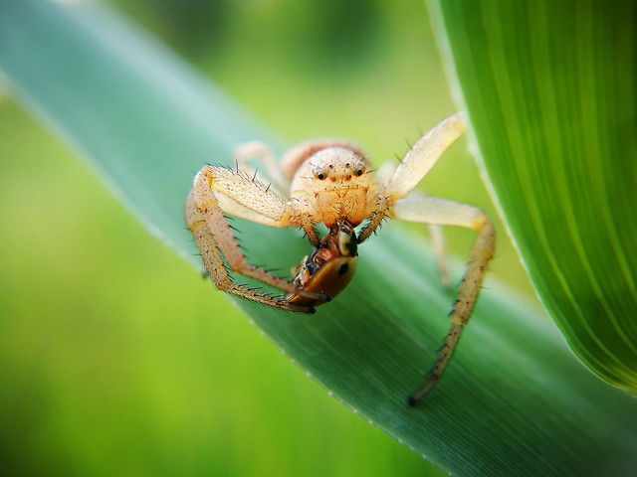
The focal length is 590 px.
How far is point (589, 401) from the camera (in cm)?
2.8
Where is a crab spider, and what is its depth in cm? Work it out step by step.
Location: (340, 210)
Opposite edges: (185, 210), (493, 234)
Size in the image = sqrt((493 - 185)^2 + (234 - 210)^2) = 309 px
True size: about 1.7 cm
Depth = focal length * true size / size in the image = 590 * 1.7 / 309 = 3.2 cm
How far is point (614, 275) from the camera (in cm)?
2.1
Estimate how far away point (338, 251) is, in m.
0.027
